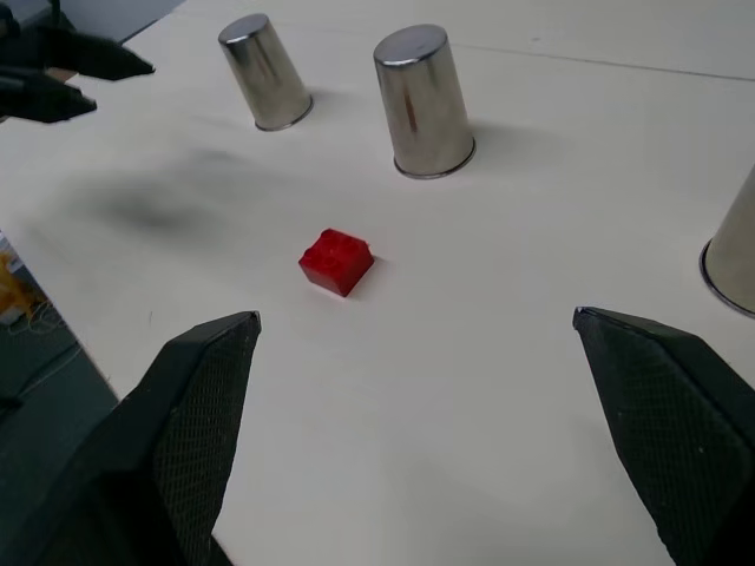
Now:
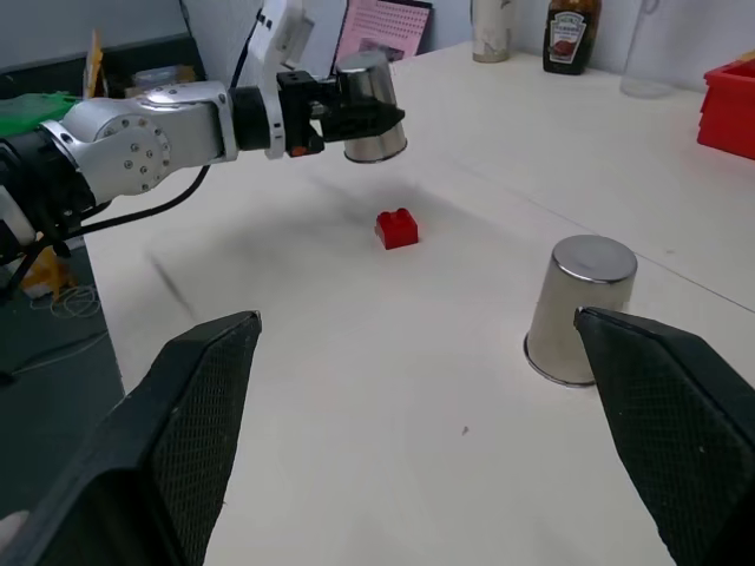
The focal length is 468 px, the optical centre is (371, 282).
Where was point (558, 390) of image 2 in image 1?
[441, 189]
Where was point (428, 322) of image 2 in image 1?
[318, 175]
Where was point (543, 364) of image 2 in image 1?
[422, 171]
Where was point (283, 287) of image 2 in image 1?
[180, 192]
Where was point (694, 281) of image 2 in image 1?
[558, 56]
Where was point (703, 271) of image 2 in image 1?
[567, 45]
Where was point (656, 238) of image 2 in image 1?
[522, 31]
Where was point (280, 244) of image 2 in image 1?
[170, 158]
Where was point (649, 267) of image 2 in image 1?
[517, 58]
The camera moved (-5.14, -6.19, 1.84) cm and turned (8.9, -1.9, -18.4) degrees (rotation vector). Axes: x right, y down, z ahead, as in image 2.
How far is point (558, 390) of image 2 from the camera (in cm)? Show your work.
Match in image 1: (441, 189)
Lens distortion: small
Corrected for the turn = (441, 189) rotated by (-8.9, 1.9, 18.4) degrees = (470, 290)
Disparity in y = 290 − 390 = -100 px
Pixels from centre = 290 − 282 = 8 px
Depth = (focal length × move down − pixels from centre × move ahead) / disparity = (468 × (-6.19) − 8 × 1.84) / (-100) = (-2896.92 − 14.72) / (-100) = -2911.64 / (-100) = 29.1 cm
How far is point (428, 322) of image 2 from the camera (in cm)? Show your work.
Match in image 1: (318, 175)
Lens distortion: small
Corrected for the turn = (318, 175) rotated by (-8.9, 1.9, 18.4) degrees = (359, 240)
Disparity in y = 240 − 322 = -82 px
Pixels from centre = 240 − 282 = -42 px
Depth = (focal length × move down − pixels from centre × move ahead) / disparity = (468 × (-6.19) − (-42) × 1.84) / (-82) = (-2896.92 − (-77.28)) / (-82) = -2819.64 / (-82) = 34.4 cm
